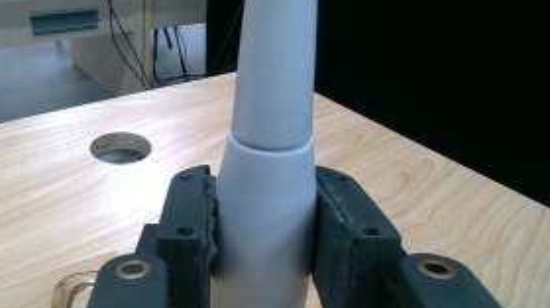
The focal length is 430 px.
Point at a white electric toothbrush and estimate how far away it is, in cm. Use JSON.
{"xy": [266, 193], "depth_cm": 9.0}
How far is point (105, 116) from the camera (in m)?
0.390
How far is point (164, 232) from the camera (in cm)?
7.8
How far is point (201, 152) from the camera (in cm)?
35.8
